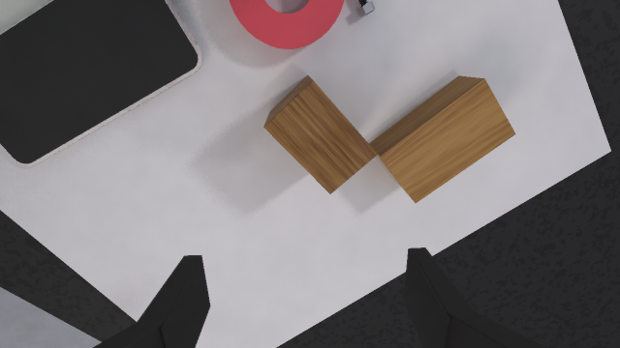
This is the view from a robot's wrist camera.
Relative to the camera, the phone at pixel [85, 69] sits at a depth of 21 cm.
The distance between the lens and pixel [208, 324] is 30 cm.
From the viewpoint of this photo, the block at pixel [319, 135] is 18 cm away.
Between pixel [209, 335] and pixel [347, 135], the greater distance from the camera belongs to pixel [209, 335].
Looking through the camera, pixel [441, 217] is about 27 cm away.
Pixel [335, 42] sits 22 cm from the camera.
